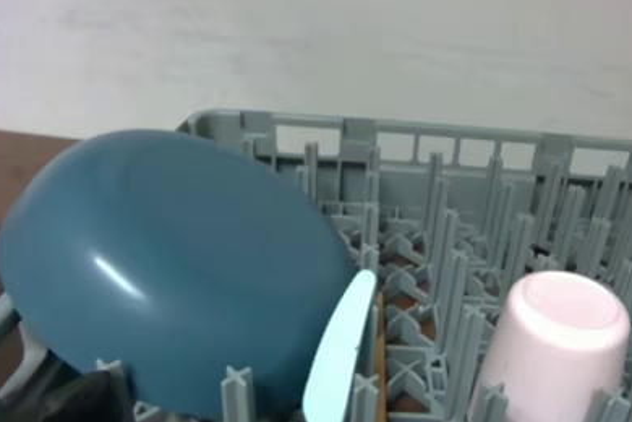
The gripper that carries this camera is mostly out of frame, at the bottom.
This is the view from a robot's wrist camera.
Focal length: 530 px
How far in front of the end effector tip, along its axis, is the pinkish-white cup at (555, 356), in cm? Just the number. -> 11.6
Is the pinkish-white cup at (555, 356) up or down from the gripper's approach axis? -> down
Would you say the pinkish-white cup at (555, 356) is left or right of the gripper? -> right
